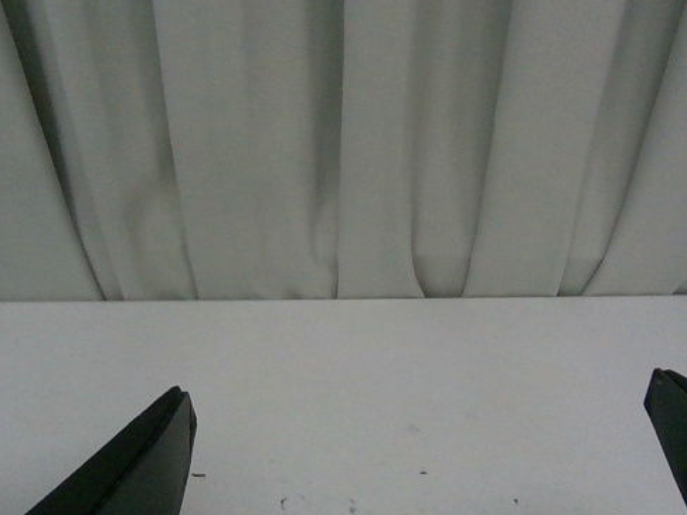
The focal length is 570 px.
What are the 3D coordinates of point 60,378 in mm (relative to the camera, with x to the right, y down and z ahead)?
(-247, 106, 490)

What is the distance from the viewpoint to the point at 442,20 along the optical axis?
412 mm

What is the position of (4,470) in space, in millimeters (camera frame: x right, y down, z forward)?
(-247, 156, 409)

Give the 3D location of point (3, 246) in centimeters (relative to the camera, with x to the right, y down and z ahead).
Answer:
(-32.7, -1.0, 54.3)

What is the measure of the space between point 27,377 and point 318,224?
0.289 meters

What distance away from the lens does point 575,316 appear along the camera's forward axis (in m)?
0.552

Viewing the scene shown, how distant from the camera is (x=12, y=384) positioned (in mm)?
485

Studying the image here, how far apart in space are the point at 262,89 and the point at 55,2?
15.6 centimetres

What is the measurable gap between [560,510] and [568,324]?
21.2 cm

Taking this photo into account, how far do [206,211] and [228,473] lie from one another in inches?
8.95

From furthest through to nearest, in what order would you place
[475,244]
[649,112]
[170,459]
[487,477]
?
[475,244] → [649,112] → [487,477] → [170,459]

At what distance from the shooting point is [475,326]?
0.542m

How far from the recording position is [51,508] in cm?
7.0

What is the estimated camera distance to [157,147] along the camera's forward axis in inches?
19.29

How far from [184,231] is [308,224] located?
0.118 metres

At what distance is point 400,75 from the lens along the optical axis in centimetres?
41.9

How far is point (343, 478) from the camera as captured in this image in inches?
15.53

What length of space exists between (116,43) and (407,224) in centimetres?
27.7

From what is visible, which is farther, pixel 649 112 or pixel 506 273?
pixel 506 273

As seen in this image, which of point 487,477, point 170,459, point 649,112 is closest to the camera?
point 170,459

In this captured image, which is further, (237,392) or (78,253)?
(78,253)

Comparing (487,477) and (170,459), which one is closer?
(170,459)

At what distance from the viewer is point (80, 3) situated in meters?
0.409
